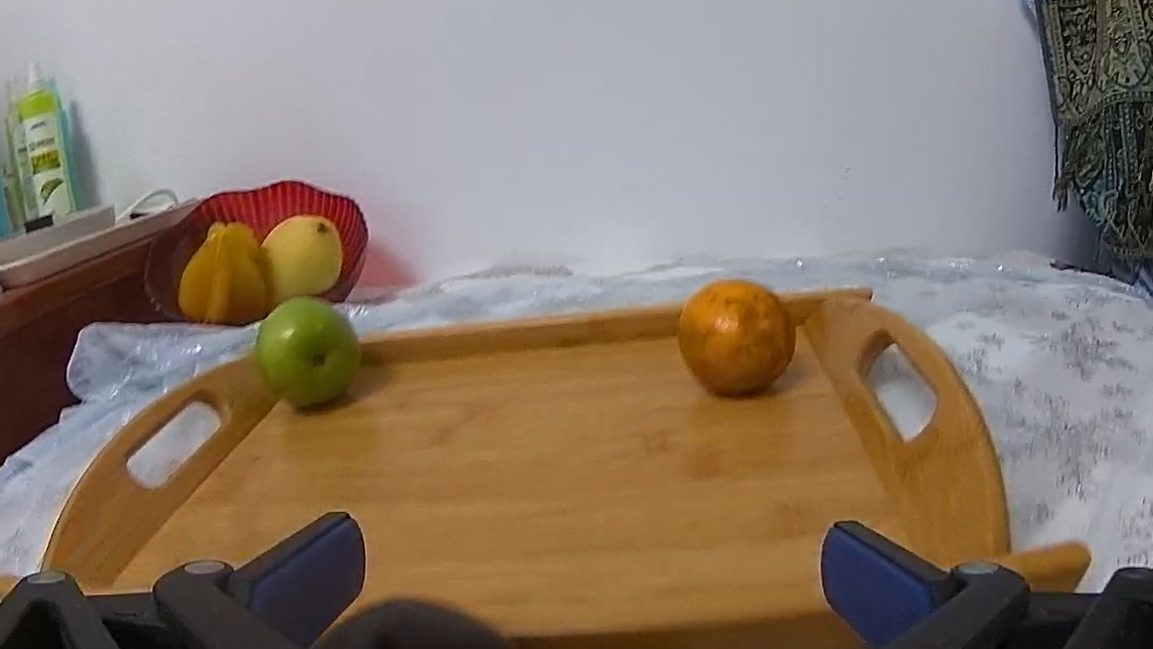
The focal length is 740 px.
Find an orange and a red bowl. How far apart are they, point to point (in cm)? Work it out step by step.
Orange: pixel (733, 334), depth ≈ 31.4 cm
Red bowl: pixel (269, 204), depth ≈ 69.7 cm
Gap in the image plane ≈ 41.6 cm
Depth gap = 69.7 − 31.4 = 38.3 cm
Straight-line distance = √(gap in the image plane² + depth gap²) = √(41.6² + 38.3²) = 56.5 cm
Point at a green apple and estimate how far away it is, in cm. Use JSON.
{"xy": [308, 352], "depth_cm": 36.3}
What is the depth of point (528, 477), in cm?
29.4
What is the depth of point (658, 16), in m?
0.668
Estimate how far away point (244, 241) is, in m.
0.550
